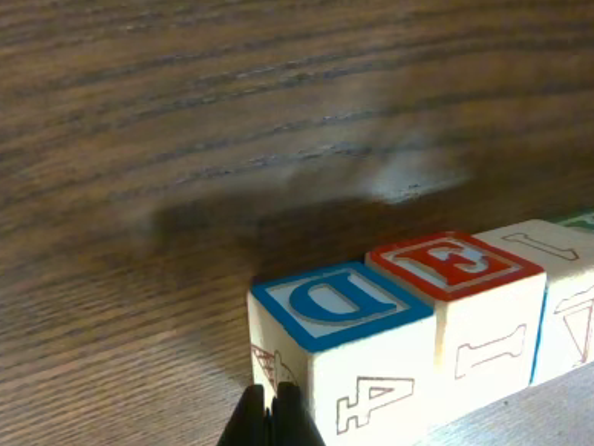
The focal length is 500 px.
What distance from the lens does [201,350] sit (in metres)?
0.111

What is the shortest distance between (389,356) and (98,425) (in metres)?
0.064

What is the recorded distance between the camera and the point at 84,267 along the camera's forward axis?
0.095 m

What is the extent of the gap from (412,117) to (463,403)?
6.6 centimetres

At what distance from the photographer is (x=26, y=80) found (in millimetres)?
82

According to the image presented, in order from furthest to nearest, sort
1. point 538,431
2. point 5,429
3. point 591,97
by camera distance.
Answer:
1. point 538,431
2. point 591,97
3. point 5,429

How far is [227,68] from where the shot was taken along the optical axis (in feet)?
0.317

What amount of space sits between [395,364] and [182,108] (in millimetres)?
64

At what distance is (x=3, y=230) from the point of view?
0.086 m

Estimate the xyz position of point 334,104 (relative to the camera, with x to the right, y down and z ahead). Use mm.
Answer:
(8, -26, 110)

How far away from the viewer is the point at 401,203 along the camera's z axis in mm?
126

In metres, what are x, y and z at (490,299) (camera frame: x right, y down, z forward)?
(0.040, 0.016, 0.104)

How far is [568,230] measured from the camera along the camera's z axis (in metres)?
0.140

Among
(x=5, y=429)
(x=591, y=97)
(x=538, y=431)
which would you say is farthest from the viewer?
(x=538, y=431)

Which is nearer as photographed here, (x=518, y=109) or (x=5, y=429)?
(x=5, y=429)

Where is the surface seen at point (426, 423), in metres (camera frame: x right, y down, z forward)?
(0.027, 0.042, 0.104)

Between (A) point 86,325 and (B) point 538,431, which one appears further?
(B) point 538,431

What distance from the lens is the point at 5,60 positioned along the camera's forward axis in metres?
0.080

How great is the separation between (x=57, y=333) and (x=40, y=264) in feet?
0.049

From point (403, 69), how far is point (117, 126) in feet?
0.212

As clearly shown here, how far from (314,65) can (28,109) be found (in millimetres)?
56

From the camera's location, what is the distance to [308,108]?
10.7 centimetres

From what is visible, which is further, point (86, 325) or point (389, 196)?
point (389, 196)
